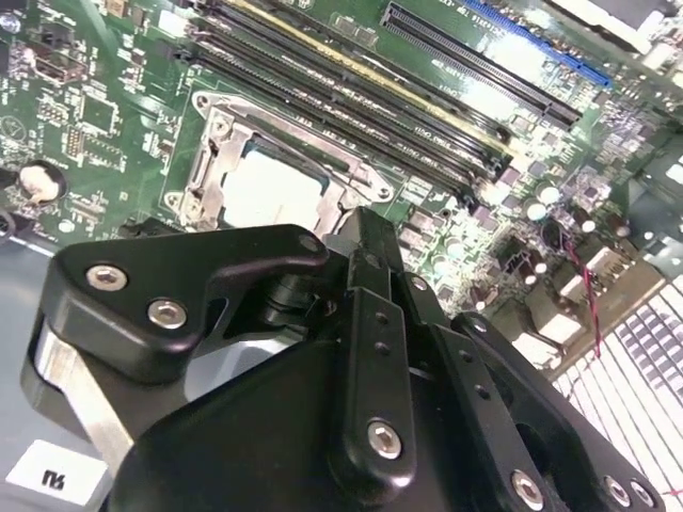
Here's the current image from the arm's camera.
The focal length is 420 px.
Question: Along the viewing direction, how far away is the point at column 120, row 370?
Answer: 6.8 centimetres

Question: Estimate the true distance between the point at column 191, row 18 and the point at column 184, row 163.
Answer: 6.9 centimetres

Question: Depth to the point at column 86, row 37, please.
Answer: 18.6 centimetres

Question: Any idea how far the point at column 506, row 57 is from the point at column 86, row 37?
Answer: 18.3 centimetres

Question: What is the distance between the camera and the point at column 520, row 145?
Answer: 17.4 centimetres

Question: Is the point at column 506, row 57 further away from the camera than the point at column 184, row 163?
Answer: no

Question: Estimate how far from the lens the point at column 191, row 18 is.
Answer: 16.9 centimetres

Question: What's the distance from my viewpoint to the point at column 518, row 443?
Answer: 7.4 centimetres

